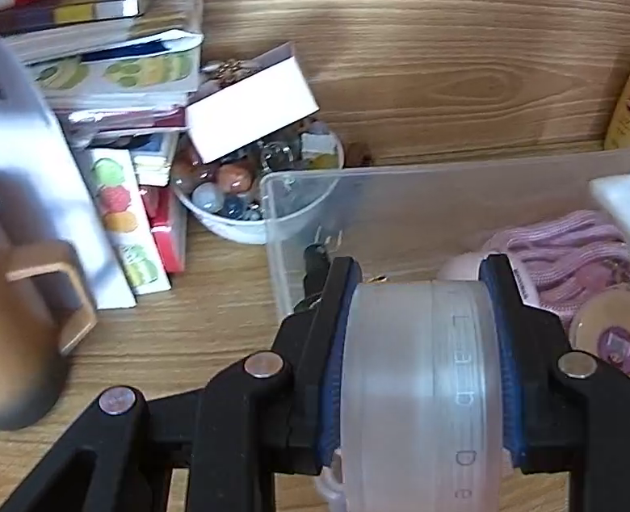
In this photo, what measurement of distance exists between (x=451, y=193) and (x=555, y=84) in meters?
0.17

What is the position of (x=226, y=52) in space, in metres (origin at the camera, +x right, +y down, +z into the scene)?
(-0.062, -0.129, 0.304)

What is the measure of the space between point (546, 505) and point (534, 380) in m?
0.19

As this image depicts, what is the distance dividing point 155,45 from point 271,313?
0.532 feet

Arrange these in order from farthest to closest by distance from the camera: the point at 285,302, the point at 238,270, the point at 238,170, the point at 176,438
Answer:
the point at 238,270 > the point at 238,170 > the point at 285,302 > the point at 176,438

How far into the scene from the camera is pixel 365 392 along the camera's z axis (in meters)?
0.09

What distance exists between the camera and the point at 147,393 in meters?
0.26

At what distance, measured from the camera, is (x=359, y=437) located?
0.289 feet

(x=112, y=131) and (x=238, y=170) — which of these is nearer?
(x=112, y=131)

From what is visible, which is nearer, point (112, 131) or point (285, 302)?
point (285, 302)

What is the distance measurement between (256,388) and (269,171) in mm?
208

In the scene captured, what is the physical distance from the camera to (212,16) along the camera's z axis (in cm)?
28.4

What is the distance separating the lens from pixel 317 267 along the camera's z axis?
274mm

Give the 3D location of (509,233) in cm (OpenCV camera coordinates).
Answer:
(11.8, -1.1, 28.8)

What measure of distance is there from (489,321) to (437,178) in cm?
18.0

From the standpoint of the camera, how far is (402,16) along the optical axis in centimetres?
29.8

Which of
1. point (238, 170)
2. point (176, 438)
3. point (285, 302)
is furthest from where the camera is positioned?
point (238, 170)

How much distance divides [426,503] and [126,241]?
0.22 m

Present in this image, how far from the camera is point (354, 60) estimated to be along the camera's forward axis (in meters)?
0.32

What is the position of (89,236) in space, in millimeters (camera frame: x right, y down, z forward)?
(-120, -5, 245)

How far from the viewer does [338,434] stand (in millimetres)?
87

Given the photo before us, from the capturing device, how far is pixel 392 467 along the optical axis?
87 mm
